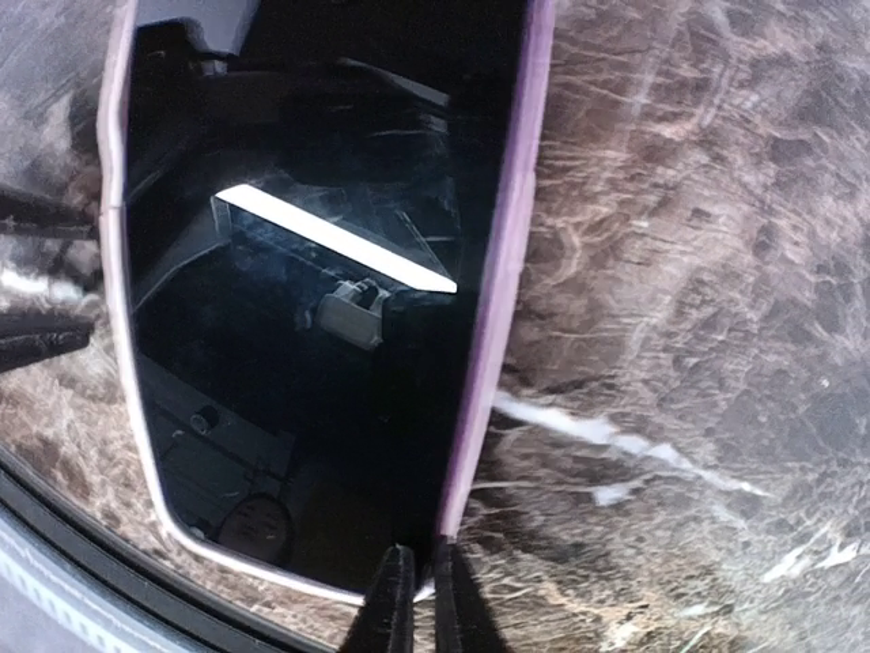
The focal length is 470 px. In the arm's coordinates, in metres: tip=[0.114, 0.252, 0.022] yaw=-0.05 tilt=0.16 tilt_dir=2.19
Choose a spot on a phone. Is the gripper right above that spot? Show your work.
Phone: pixel (318, 187)
Spot straight below the gripper: (424, 562)
Error right in the image ≈ -0.018 m
Error up in the image ≈ 0.077 m
Image right, in the arm's axes = (cos(yaw), sin(yaw)) = (cos(-0.05), sin(-0.05)) = (0.999, -0.050)
Image up, in the arm's axes = (-sin(yaw), cos(yaw)) = (0.050, 0.999)
Move = error right × image right + error up × image up = -0.018 × (0.999, -0.050) + 0.077 × (0.050, 0.999) = (-0.014, 0.078) m
Target = tip + move = (0.114, 0.252) + (-0.014, 0.078) = (0.100, 0.330) m
Distance to move = √((-0.014)² + 0.078²) = 0.079 m
Lined up (within 0.02 m)? 0.079 ≥ 0.02, so no
